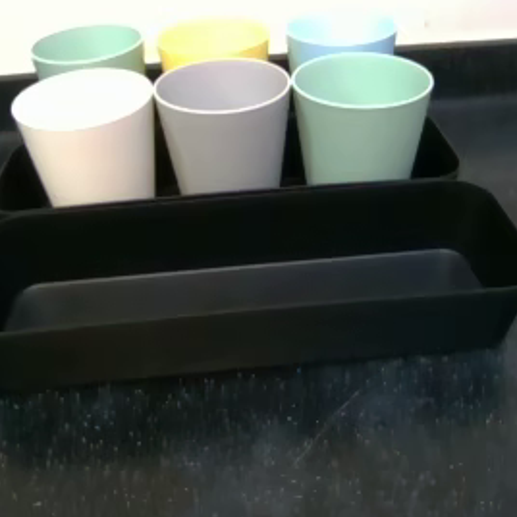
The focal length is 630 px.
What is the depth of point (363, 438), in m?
0.260
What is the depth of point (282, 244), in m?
0.348
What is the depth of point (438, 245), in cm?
35.4
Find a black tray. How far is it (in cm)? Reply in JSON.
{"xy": [284, 276], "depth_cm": 34.7}
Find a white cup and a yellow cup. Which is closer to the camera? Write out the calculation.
White cup: at (74, 132), depth ~ 32.2 cm
Yellow cup: at (224, 33), depth ~ 46.8 cm
Compare the depths: 32.2 < 46.8
Closer: white cup
